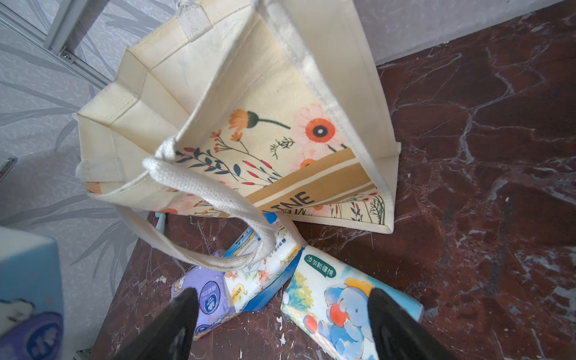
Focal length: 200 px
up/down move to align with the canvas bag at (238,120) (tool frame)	Up 6.0 cm.
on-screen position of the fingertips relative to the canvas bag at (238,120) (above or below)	Below.
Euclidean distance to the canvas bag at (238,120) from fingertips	10.5 cm.
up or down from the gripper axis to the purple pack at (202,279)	Down.
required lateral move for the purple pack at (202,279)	Left.
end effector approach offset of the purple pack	18.3 cm.
